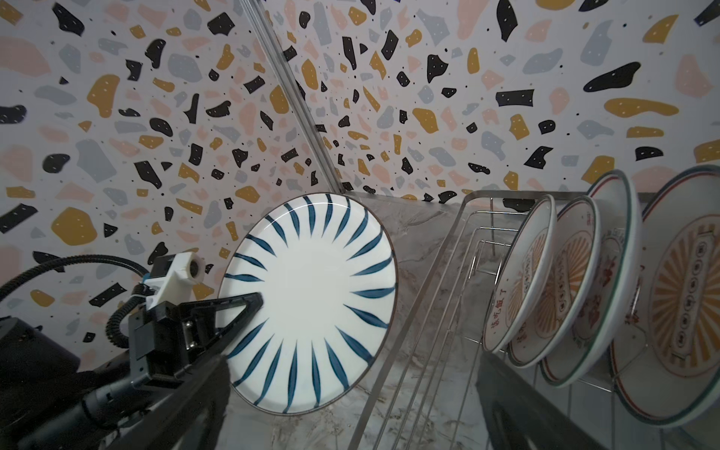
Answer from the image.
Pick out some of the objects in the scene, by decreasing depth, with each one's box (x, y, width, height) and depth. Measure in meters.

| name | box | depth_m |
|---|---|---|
| metal dish rack | [348, 191, 277, 259] | 0.325 |
| white patterned plate | [482, 195, 75, 157] | 0.299 |
| white patterned plate | [508, 196, 93, 172] | 0.217 |
| white patterned plate | [541, 170, 100, 217] | 0.168 |

